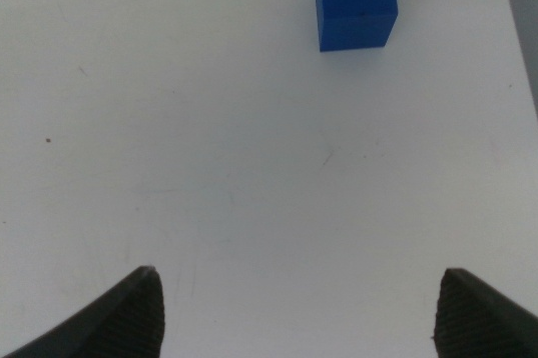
Own-frame vertical fingertip shift toward the blue cube = up
the blue cube horizontal offset from tool tip (centimetres) = 4.6 to the right
the blue cube depth (from camera) (centimetres) = 31.1
